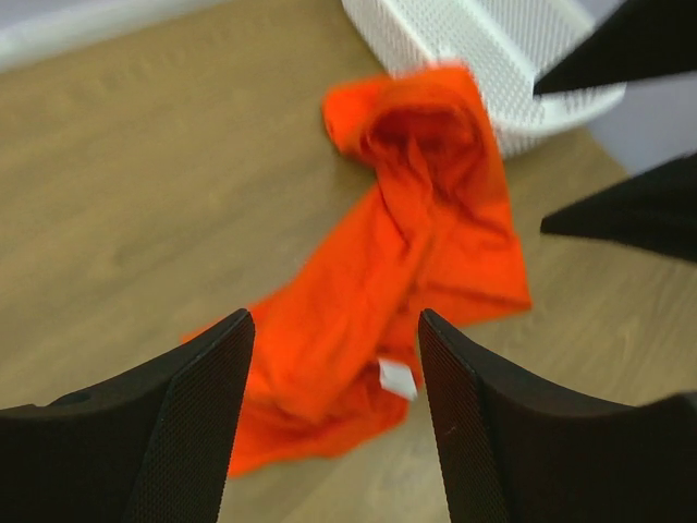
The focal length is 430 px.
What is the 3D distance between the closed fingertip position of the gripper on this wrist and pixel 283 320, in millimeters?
176

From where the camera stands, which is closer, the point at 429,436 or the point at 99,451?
the point at 99,451

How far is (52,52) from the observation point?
43.0 cm

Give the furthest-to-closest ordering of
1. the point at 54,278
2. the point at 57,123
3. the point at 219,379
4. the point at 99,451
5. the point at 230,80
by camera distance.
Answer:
the point at 230,80 → the point at 57,123 → the point at 54,278 → the point at 219,379 → the point at 99,451

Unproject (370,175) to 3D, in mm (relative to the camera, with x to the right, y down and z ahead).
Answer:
(20, -97, 453)

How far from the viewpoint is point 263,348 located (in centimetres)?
30.1

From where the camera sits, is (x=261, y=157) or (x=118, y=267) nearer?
(x=118, y=267)

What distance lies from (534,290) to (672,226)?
287mm

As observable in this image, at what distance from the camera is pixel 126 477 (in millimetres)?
68

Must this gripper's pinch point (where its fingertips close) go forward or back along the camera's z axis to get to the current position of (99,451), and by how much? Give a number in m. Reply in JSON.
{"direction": "back", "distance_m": 0.089}

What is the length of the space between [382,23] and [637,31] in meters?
0.334

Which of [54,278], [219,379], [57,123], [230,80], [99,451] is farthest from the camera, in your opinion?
[230,80]

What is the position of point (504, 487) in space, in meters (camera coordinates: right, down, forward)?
(0.025, 0.036, 0.069)

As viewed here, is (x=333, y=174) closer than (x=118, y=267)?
No

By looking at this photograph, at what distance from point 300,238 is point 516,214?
0.810ft

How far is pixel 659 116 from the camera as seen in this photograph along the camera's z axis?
1.664 feet

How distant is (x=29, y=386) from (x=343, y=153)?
340 millimetres

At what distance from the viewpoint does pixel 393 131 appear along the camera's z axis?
1.352 ft

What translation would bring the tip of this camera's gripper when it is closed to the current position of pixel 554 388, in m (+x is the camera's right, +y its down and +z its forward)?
(0.045, 0.007, -0.069)

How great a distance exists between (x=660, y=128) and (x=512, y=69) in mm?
196

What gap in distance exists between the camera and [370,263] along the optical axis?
366 millimetres

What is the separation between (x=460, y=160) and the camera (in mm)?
409

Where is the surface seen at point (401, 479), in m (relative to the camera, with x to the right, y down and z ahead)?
(0.039, 0.169, 0.338)

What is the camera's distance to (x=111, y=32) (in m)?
0.457

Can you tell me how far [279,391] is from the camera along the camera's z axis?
28.7 centimetres

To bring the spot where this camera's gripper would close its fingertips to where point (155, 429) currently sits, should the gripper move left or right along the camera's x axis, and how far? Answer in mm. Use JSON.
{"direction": "left", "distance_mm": 30}
